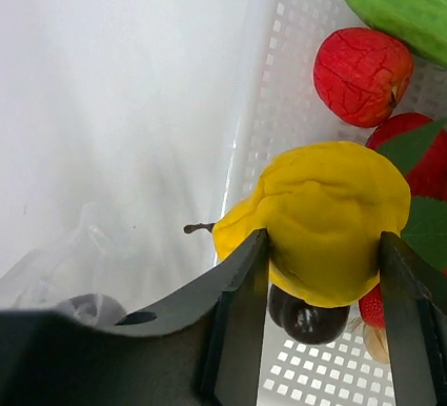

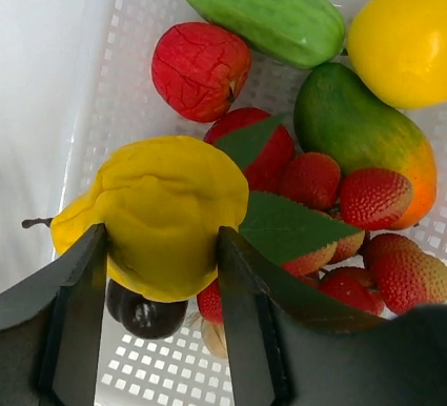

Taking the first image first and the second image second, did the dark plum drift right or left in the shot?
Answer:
left
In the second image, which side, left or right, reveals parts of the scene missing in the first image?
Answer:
right
